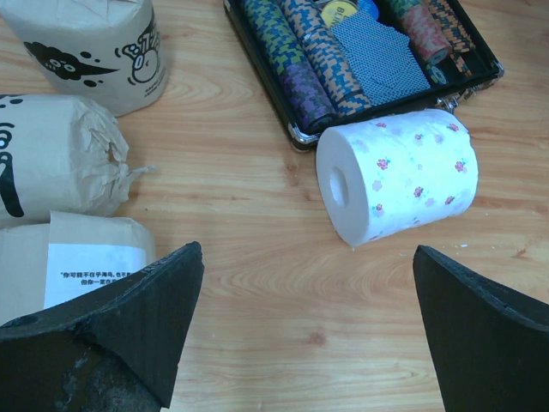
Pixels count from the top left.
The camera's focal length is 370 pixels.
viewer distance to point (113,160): 32 cm
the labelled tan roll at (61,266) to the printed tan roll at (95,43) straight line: 17 cm
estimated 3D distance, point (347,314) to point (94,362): 31 cm
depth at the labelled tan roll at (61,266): 23 cm
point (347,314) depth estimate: 36 cm
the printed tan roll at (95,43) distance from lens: 30 cm
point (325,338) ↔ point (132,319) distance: 28 cm
